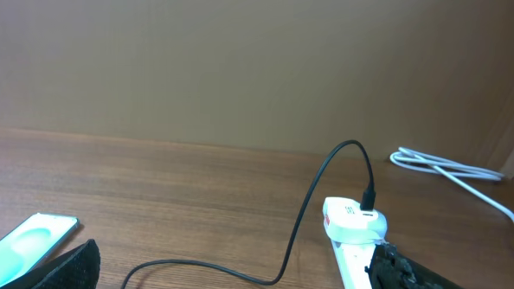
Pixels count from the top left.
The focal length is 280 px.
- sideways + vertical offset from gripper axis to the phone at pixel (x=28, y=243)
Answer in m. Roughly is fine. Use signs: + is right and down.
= [-0.25, 0.16]
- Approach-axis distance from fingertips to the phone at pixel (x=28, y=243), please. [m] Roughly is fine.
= 0.18
